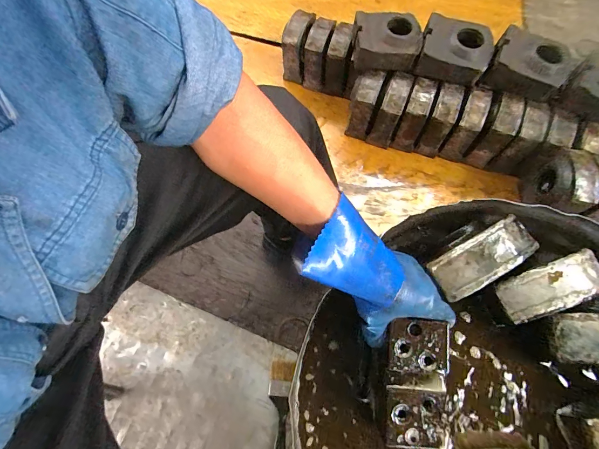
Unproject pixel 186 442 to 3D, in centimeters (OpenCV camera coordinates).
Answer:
(-24.8, 47.8, 68.4)

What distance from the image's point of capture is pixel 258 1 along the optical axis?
1381mm

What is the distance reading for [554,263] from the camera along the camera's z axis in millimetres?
435

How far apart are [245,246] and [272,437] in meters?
0.46

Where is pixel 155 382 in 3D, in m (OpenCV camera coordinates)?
(-0.338, 0.371, 0.731)

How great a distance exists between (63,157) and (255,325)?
63.7cm

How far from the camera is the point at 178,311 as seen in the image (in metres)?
0.79

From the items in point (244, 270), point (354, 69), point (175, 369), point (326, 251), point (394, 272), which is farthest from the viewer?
point (354, 69)

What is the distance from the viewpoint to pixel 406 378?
0.38 m

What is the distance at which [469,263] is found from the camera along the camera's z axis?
1.415 ft

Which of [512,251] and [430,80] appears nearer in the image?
[512,251]

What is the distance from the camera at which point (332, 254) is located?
316mm

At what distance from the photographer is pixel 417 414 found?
36.9 centimetres

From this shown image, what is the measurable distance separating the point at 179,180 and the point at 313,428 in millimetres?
372

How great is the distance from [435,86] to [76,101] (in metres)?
0.94

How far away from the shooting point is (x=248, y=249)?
87.3 centimetres

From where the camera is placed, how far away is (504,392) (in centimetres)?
43.6

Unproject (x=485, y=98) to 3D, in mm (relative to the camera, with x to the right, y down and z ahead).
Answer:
(520, -352, 873)

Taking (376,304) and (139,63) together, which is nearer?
(139,63)

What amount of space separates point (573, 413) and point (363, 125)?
0.81 m

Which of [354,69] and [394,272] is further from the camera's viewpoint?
[354,69]

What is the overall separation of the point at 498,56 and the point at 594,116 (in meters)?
0.29

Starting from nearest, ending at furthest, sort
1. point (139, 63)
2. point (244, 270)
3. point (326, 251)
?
point (139, 63) → point (326, 251) → point (244, 270)
